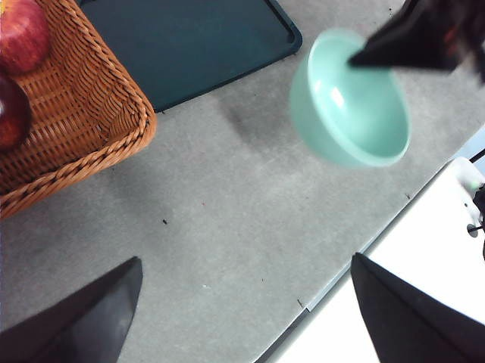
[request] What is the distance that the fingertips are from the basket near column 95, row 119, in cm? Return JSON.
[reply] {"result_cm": 27.2}
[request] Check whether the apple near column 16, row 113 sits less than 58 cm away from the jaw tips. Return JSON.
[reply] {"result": true}
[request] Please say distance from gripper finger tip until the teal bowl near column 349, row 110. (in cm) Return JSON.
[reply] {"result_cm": 30.6}
